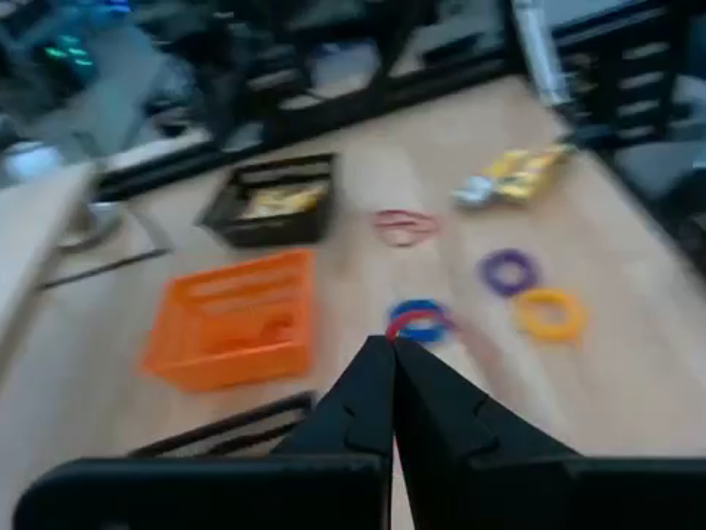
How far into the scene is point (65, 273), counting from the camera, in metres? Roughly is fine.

0.66 metres.

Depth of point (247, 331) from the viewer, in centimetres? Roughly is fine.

48 centimetres.

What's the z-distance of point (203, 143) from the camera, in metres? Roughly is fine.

0.79 metres.

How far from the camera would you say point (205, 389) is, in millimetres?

436 millimetres.

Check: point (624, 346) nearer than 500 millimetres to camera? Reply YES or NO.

YES.

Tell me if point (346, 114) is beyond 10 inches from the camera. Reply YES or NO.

YES.

